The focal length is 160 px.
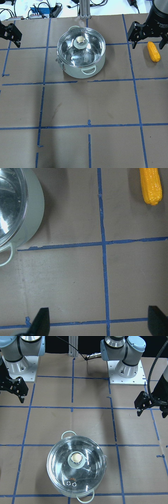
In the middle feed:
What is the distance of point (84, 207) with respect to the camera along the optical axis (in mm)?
444

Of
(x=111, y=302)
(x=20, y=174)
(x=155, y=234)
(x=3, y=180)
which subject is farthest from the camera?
(x=111, y=302)

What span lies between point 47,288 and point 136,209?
339 millimetres

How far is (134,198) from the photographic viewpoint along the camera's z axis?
0.436 metres

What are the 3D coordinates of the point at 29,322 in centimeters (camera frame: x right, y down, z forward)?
(-16.7, 21.5, 49.6)

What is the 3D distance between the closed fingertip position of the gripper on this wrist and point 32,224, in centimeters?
26.0

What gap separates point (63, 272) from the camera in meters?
0.471

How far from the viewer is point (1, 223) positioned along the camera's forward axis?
1.317ft

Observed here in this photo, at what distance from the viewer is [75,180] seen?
43.5cm

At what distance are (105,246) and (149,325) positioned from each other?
12.75 inches

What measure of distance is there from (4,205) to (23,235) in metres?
0.122

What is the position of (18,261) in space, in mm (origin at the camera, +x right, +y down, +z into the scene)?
(-190, 28, 471)

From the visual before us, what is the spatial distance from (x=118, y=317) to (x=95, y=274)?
5.91 inches

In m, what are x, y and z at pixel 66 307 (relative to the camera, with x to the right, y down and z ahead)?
(-0.052, 0.165, 0.485)

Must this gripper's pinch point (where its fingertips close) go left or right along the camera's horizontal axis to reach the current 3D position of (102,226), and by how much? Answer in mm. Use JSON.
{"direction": "right", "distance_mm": 38}

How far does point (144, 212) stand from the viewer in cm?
44.0

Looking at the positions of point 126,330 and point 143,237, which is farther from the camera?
point 126,330

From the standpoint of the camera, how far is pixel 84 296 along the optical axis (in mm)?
478

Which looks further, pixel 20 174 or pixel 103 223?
pixel 103 223

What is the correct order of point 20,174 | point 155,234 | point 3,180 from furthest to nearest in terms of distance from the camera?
point 155,234, point 3,180, point 20,174

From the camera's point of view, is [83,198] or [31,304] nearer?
[83,198]

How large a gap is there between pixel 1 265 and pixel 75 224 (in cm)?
21.1

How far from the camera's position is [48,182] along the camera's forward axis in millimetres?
438

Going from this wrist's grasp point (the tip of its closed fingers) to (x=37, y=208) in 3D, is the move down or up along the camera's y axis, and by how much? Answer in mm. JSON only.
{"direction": "up", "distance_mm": 153}

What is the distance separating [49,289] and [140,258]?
10.91 inches

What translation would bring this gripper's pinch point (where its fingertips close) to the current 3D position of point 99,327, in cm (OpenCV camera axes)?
(3.4, 17.0, 33.0)

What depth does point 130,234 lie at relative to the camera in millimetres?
449
